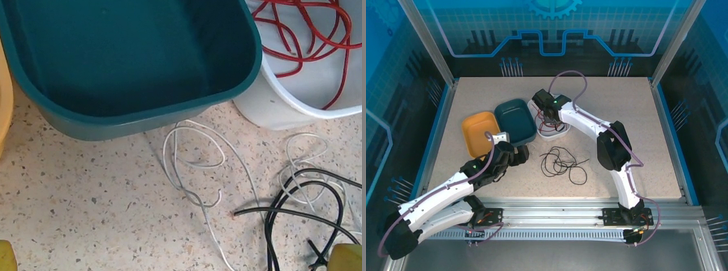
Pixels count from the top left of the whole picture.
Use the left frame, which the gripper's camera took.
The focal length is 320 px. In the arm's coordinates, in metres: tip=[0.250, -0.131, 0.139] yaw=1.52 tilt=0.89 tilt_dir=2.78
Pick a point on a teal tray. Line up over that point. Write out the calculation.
Teal tray: pixel (117, 32)
Where the gripper would land: (100, 261)
Error right in the picture ~ -0.003 m
Error up in the picture ~ 0.178 m
Picture right, in the arm's axes = (cos(yaw), sin(yaw)) = (cos(1.52), sin(1.52)) = (0.051, 0.999)
Picture up, in the arm's axes = (-sin(yaw), cos(yaw)) = (-0.999, 0.051)
Move = error right * picture right + error up * picture up = -0.003 * (0.051, 0.999) + 0.178 * (-0.999, 0.051) = (-0.178, 0.006) m
New position = tip + move = (0.250, -0.131) + (-0.178, 0.006) = (0.072, -0.125) m
Length of the move = sqrt((-0.178)**2 + 0.006**2) = 0.178 m
Lined up before the move (within 0.02 m)? 0.178 >= 0.02, so no
